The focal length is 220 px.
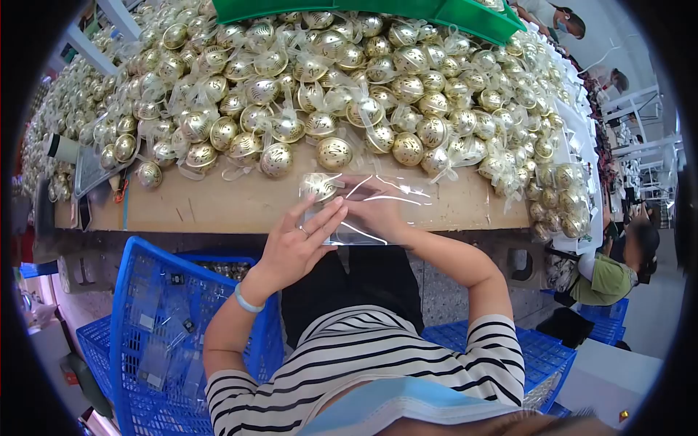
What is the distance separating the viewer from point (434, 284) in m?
1.215

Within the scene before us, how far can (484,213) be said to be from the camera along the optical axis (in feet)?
1.411

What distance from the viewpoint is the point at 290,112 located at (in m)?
0.318

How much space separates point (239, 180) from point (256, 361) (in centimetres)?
54.0

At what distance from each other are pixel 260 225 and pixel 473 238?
1315 millimetres

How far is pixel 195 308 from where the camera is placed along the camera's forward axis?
0.660 metres

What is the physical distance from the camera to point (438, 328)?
1160mm

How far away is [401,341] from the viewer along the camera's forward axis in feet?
0.864

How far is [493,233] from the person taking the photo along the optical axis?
118.3 cm

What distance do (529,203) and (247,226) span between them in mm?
662

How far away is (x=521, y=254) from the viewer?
4.451 ft

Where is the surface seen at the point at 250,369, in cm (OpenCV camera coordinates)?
(-31.8, 46.7, 52.5)

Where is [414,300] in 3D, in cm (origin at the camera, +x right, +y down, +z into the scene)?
(16.9, 21.8, 56.4)

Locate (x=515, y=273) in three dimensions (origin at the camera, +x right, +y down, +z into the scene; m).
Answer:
(1.226, 0.401, 1.313)

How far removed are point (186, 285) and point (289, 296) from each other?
1.708ft

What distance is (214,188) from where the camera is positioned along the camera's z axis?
348 mm

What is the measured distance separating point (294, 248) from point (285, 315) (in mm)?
306
